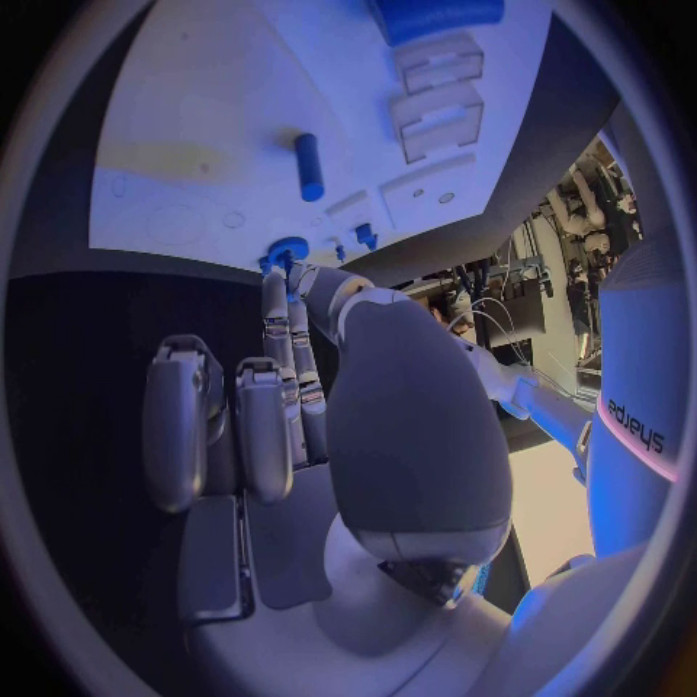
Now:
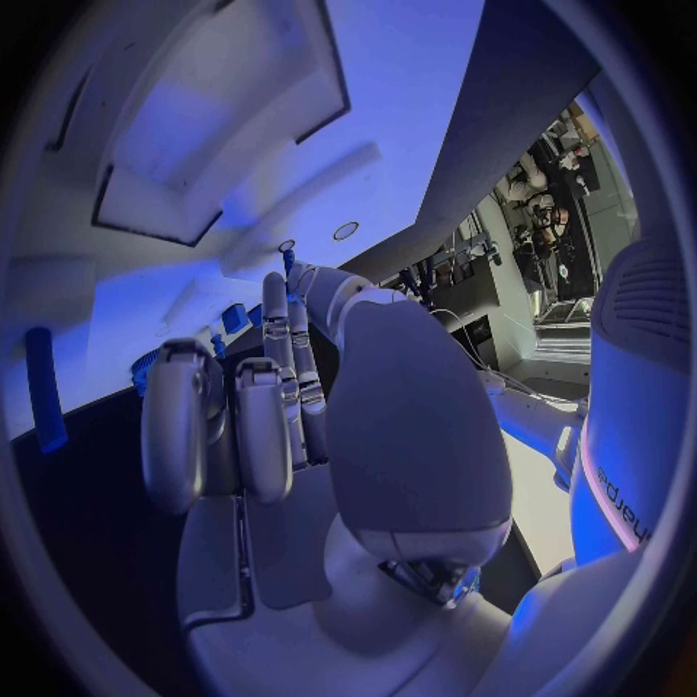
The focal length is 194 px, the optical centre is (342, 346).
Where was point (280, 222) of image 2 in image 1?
[424, 176]
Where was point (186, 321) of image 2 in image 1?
[335, 219]
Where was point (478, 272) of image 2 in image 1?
[528, 294]
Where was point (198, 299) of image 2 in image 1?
[354, 205]
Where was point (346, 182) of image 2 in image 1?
[458, 167]
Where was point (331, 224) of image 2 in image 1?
[442, 190]
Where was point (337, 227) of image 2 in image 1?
[443, 193]
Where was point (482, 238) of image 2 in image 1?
[536, 261]
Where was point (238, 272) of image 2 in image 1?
[387, 197]
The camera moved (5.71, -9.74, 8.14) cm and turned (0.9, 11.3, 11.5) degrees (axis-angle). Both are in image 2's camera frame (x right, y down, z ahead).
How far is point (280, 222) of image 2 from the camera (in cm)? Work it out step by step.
In image 1: (424, 176)
Lens distortion: too large to triangulate
Depth by eye ≈ 9.7 cm
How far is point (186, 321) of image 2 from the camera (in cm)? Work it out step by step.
In image 1: (335, 219)
Lens distortion: too large to triangulate
Depth by eye ≈ 13.5 cm
